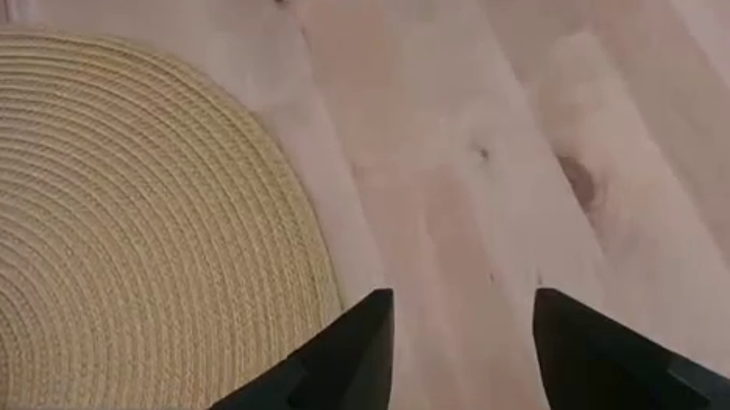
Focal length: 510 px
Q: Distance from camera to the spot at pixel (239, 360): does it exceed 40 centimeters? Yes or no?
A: no
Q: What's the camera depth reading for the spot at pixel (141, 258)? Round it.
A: 23 centimeters
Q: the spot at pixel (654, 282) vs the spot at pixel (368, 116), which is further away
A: the spot at pixel (368, 116)
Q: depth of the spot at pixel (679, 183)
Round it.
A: 20 centimeters
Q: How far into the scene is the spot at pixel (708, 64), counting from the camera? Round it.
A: 22 centimeters
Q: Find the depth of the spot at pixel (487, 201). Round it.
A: 21 centimeters
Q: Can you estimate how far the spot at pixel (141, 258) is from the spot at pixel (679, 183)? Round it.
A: 23 centimeters
